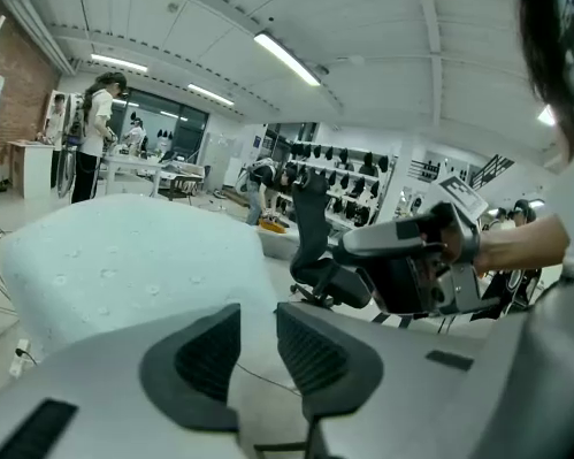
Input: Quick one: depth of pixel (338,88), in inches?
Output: about 101.9 inches
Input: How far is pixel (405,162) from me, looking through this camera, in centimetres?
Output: about 276.5 centimetres
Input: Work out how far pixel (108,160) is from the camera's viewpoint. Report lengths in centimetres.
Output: about 88.7 centimetres
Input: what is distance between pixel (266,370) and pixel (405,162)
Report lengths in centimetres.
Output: about 356.2 centimetres
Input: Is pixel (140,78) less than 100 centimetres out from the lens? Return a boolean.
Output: false
